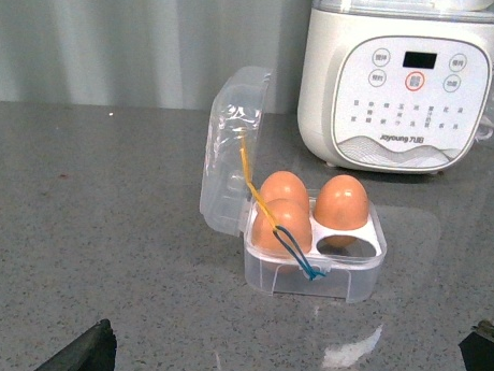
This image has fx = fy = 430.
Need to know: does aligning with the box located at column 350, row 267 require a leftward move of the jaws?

No.

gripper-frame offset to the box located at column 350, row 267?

Right by 2.3 inches, then down by 3.4 inches, then forward by 6.5 inches.

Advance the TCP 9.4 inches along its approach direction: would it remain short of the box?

No.

